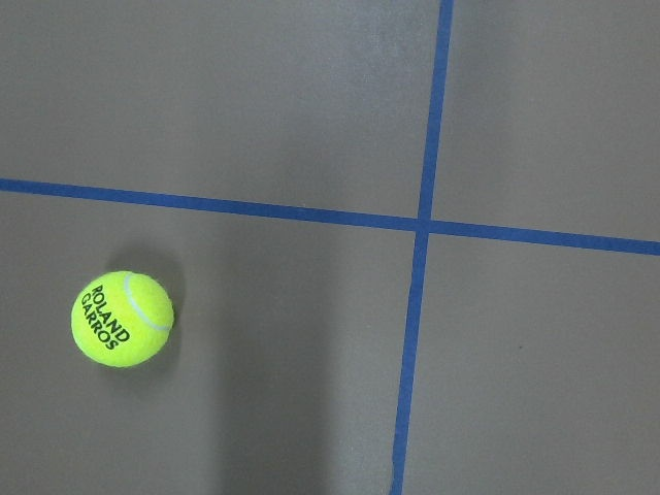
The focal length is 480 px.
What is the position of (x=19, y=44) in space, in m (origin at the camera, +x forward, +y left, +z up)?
(0.398, 0.262, 0.169)

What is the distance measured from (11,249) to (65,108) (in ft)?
0.410

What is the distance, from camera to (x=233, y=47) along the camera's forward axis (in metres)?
0.384

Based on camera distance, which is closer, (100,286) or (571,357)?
(100,286)

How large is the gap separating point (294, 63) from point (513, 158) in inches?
7.35

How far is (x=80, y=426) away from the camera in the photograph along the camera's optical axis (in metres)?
0.387

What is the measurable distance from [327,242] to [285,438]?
158 millimetres

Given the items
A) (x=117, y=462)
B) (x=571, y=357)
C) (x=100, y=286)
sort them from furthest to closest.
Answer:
(x=117, y=462)
(x=571, y=357)
(x=100, y=286)

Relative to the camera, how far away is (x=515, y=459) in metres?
0.361

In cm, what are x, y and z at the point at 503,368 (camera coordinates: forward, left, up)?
(36.3, -13.2, -9.4)

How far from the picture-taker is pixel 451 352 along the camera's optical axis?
14.40 inches

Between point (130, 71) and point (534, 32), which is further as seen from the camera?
point (130, 71)

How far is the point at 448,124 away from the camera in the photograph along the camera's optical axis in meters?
0.369

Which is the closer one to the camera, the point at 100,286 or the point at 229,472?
the point at 100,286

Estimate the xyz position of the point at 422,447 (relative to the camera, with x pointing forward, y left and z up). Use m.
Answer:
(0.366, -0.071, -0.155)

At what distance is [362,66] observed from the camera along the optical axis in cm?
37.5

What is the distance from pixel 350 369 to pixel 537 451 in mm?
154

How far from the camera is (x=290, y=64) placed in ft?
1.246

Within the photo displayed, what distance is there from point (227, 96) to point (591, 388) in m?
0.362

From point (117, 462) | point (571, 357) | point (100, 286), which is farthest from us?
point (117, 462)

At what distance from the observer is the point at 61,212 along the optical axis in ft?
1.286

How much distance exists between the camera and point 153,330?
0.334m

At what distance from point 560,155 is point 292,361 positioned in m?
0.261
